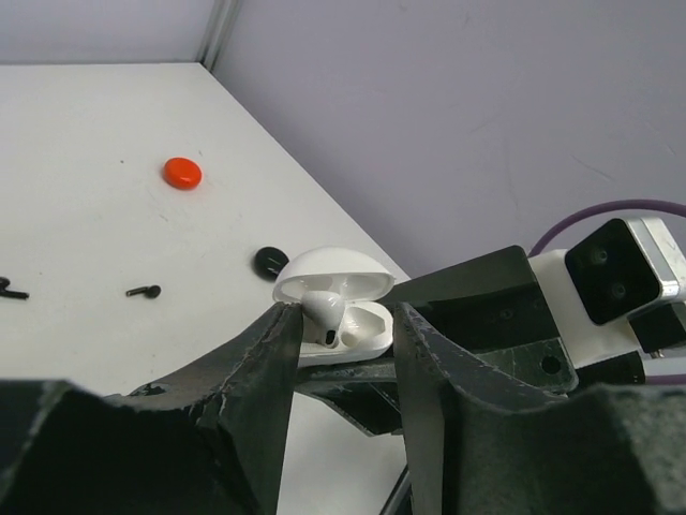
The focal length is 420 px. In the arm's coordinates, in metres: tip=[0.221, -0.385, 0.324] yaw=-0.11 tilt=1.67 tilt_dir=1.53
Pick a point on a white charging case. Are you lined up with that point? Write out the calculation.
White charging case: at (341, 270)
Spot straight below the gripper: (339, 317)
Offset right in the picture ≈ -0.006 m
Offset up in the picture ≈ 0.011 m
Picture right, in the arm's axes = (cos(yaw), sin(yaw)) = (cos(-0.11), sin(-0.11)) = (0.994, -0.110)
Picture up, in the arm's axes = (-sin(yaw), cos(yaw)) = (0.110, 0.994)
Move = offset right * picture right + offset up * picture up = -0.006 * (0.994, -0.110) + 0.011 * (0.110, 0.994) = (-0.005, 0.012) m
Target = tip + move = (0.221, -0.385) + (-0.005, 0.012) = (0.216, -0.373) m
Length of the move = sqrt((-0.005)^2 + 0.012^2) = 0.013 m
Lined up (within 0.02 m)? 0.013 < 0.02, so yes
